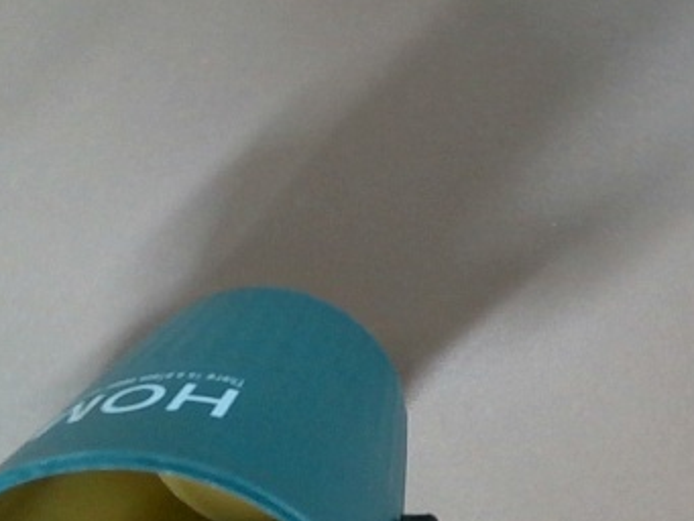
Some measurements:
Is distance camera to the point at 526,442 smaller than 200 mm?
No.
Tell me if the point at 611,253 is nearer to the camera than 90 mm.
No.
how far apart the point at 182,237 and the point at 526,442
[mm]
They're about 119 mm apart.
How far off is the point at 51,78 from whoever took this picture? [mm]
Its depth is about 223 mm.
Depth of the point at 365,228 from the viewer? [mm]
Roughly 225 mm from the viewpoint.
